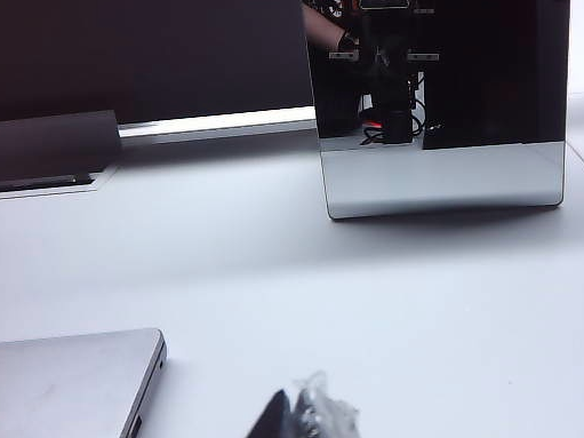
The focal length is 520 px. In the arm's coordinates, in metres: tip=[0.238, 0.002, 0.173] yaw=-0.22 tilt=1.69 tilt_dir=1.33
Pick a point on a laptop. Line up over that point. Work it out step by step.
Laptop: at (62, 400)
Going straight down, the gripper lands: below the picture
Offset right in the picture ≈ -0.163 m
Offset up in the picture ≈ 0.136 m
Picture right, in the arm's axes = (cos(yaw), sin(yaw)) = (cos(-0.22), sin(-0.22)) = (0.976, -0.218)
Picture up, in the arm's axes = (-sin(yaw), cos(yaw)) = (0.218, 0.976)
Move = offset right × picture right + offset up × picture up = -0.163 × (0.976, -0.218) + 0.136 × (0.218, 0.976) = (-0.129, 0.168) m
Goal = tip + move = (0.238, 0.002) + (-0.129, 0.168) = (0.109, 0.170) m
Distance to move = √((-0.129)² + 0.168²) = 0.212 m
Lined up before the move (within 0.02 m)? 0.212 ≥ 0.02, so no
